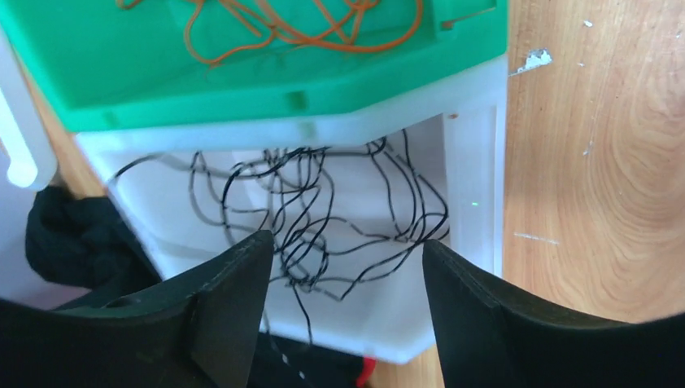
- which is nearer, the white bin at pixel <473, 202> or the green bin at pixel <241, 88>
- the green bin
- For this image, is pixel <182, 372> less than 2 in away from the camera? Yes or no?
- no
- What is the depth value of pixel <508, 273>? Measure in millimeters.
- 207 mm
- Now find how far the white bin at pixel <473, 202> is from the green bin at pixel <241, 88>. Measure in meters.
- 0.100 m
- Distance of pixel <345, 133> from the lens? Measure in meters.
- 0.106 m
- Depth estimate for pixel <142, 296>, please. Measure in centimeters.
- 7.8 cm
